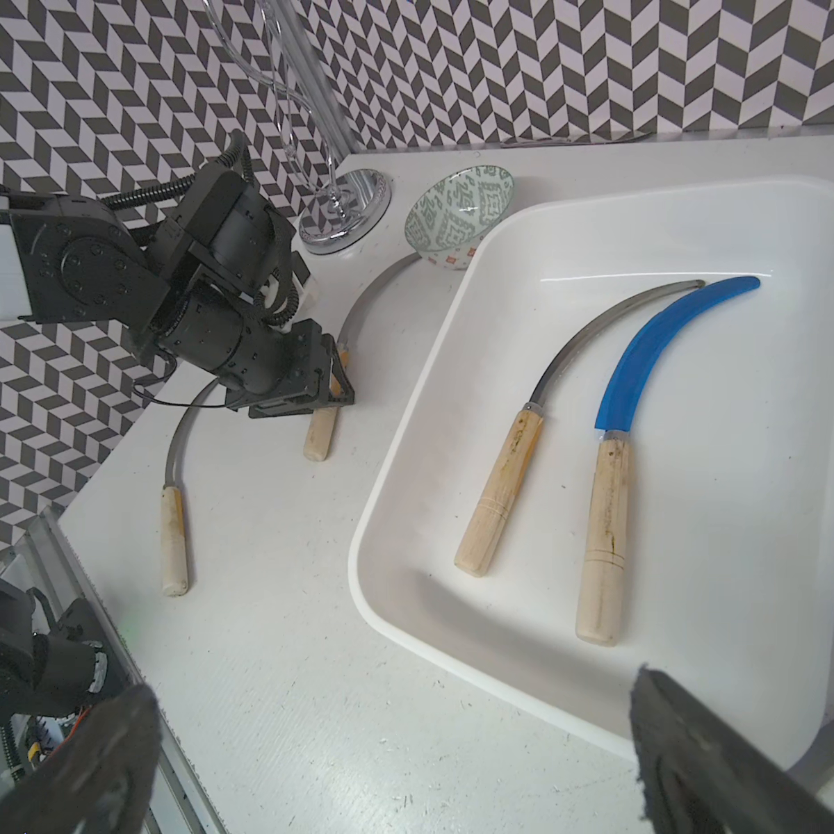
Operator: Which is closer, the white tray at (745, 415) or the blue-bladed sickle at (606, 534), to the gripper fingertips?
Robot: It's the blue-bladed sickle that's closer.
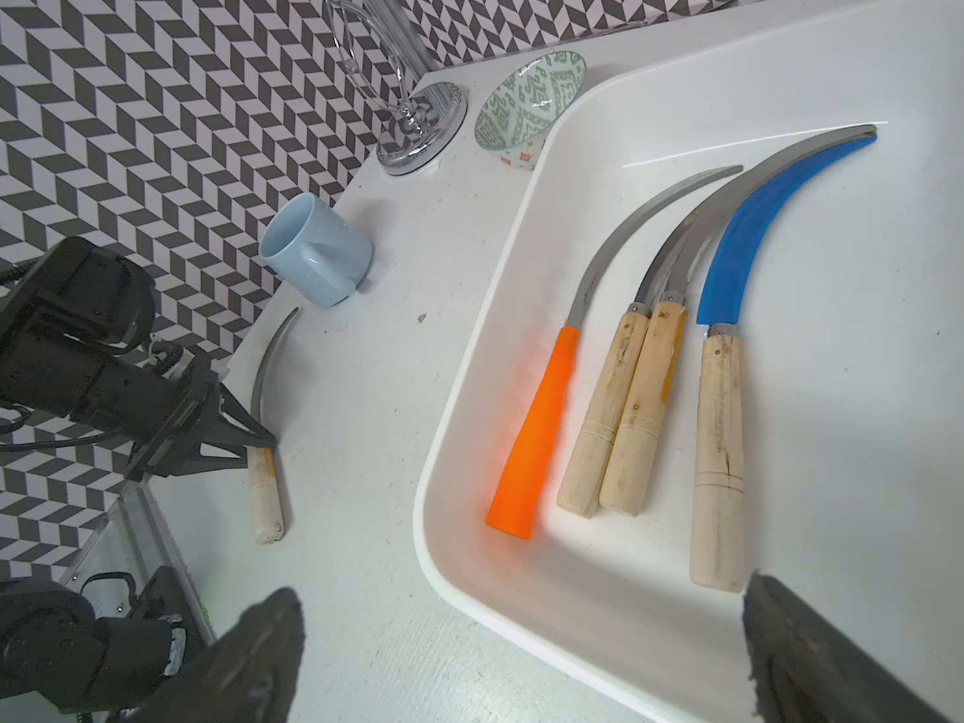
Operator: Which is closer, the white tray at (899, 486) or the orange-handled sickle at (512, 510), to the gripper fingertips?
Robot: It's the orange-handled sickle that's closer.
